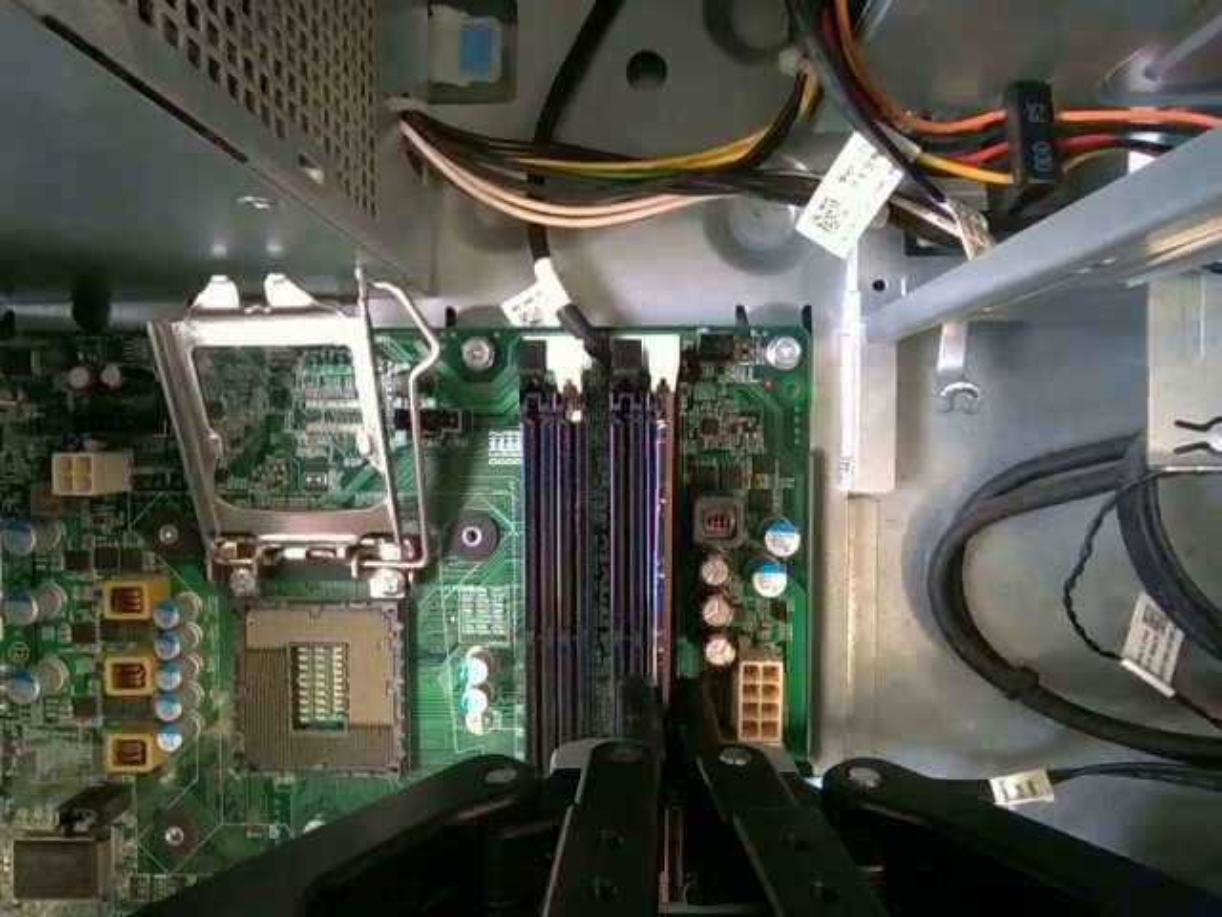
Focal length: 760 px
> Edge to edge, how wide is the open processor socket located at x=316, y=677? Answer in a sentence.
The estimated width of the open processor socket located at x=316, y=677 is 1.6 inches.
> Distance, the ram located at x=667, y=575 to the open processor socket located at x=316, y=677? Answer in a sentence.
The open processor socket located at x=316, y=677 lies at a distance from the ram located at x=667, y=575 of about 3.5 inches.
